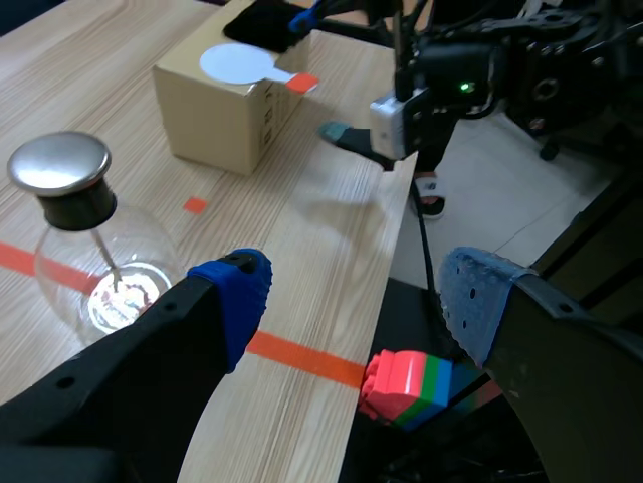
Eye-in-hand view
the white block near (402,115) depth (from camera)	26.6 centimeters
the spot at pixel (162,257) depth (from camera)	28.4 centimeters
the green light near (464,88) depth (from camera)	29.7 centimeters
the spot at pixel (306,314) depth (from camera)	34.2 centimeters
the spot at pixel (406,284) depth (from camera)	61.9 centimeters
the spot at pixel (281,405) depth (from camera)	29.6 centimeters
distance camera to the spot at pixel (541,364)	9.1 centimeters
depth of the spot at pixel (20,257)	34.4 centimeters
